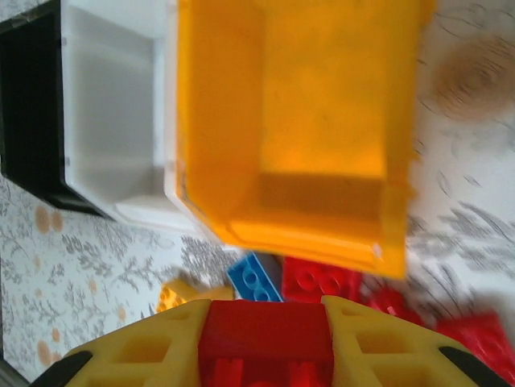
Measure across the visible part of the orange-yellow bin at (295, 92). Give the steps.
Actual size ≈ 13.7 cm
Edge pixels: (177, 135), (410, 138)
Apparent size = √((410 − 177)² + (138 − 135)²) = 233 px
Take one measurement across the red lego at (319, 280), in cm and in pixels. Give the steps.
Actual size ≈ 5.1 cm
Edge pixels: (282, 278), (360, 284)
Apparent size = √((360 − 282)² + (284 − 278)²) = 78 px
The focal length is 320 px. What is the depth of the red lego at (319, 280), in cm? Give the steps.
Distance from the camera = focal length × actual size / apparent size = 320 × 5.1 / 78 = 20.9 cm
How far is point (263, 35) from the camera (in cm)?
22.3
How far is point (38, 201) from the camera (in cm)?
43.4
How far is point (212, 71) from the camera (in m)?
0.18
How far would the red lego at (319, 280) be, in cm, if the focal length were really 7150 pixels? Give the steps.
Distance from the camera = focal length × actual size / apparent size = 7150 × 5.1 / 78 = 467.5 cm
